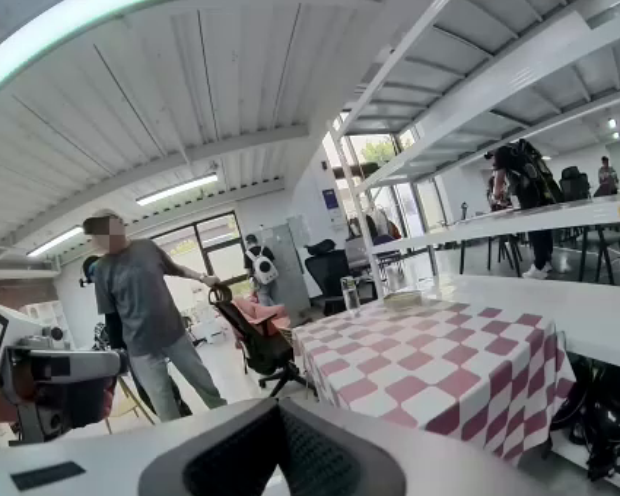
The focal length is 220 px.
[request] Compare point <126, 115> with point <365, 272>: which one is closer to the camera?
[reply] point <126, 115>
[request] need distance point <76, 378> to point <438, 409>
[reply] 0.52 m
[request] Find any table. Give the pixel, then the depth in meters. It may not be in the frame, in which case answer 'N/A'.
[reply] <450, 350>, 0.48 m
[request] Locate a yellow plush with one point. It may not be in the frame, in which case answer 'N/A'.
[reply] N/A
